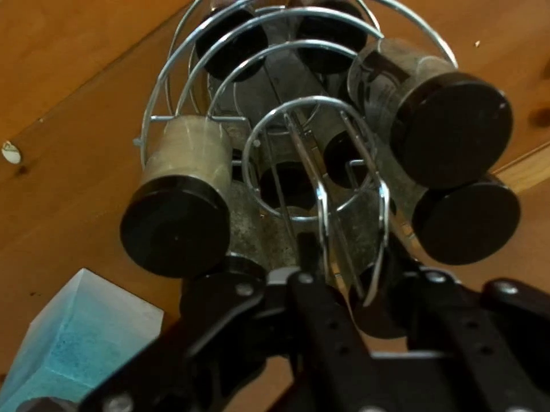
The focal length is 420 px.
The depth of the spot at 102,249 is 45.0 cm.
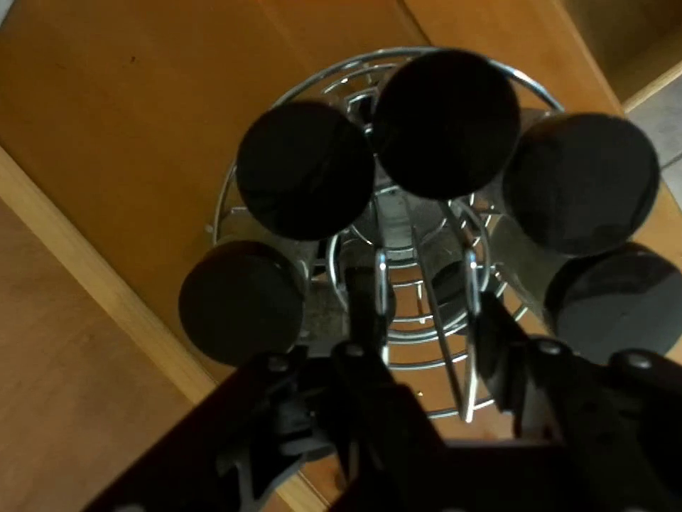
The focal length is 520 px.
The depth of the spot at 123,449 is 34.3 cm.
